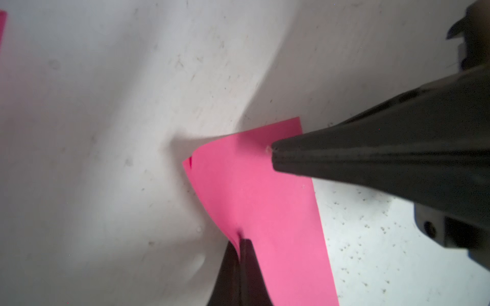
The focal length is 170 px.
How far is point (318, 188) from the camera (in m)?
0.105
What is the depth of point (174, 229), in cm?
9.0
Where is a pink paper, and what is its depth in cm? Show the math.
Position in the image: (259, 202)
Endpoints: (222, 231), (318, 211)
Span in pixels = √((318 - 222)² + (231 - 211)²) = 98 px
True span ≈ 5.9 cm
Distance from the camera = focal length · true span / span in pixels = 170 · 5.9 / 98 = 10.2 cm
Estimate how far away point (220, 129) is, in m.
0.089
